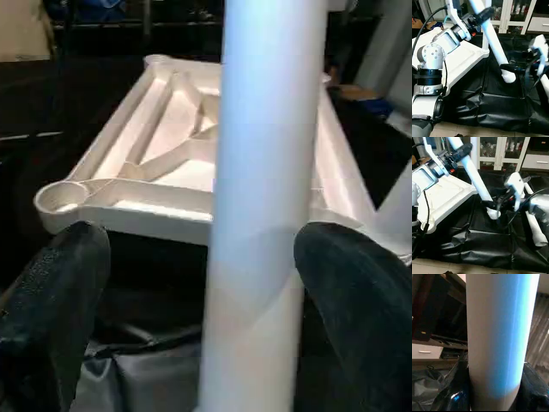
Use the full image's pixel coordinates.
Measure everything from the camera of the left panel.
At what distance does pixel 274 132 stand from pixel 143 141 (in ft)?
1.26

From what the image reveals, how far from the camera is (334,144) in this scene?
20.61 inches

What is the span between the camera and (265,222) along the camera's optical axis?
124 mm

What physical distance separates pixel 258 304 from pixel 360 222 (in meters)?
0.30

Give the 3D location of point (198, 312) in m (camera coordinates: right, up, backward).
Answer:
(-0.007, -0.095, -0.304)

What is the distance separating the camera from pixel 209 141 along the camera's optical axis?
477 mm

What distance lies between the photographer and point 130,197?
0.39 m

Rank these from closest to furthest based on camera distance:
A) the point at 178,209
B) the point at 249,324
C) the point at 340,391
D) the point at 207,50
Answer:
1. the point at 249,324
2. the point at 340,391
3. the point at 178,209
4. the point at 207,50

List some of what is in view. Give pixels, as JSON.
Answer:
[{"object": "tube", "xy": [266, 128]}]

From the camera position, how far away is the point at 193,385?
0.26 meters

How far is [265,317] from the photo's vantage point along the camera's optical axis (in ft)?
0.42

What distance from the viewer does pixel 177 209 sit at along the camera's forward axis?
380mm

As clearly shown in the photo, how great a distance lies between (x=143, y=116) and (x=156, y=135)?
4.9 cm

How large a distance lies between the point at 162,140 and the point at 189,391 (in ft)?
1.15

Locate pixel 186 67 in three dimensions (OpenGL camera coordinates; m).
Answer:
(-0.039, 0.275, -0.671)

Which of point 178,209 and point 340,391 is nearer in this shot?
point 340,391

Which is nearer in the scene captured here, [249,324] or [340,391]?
[249,324]

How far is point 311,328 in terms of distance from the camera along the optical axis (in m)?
0.31
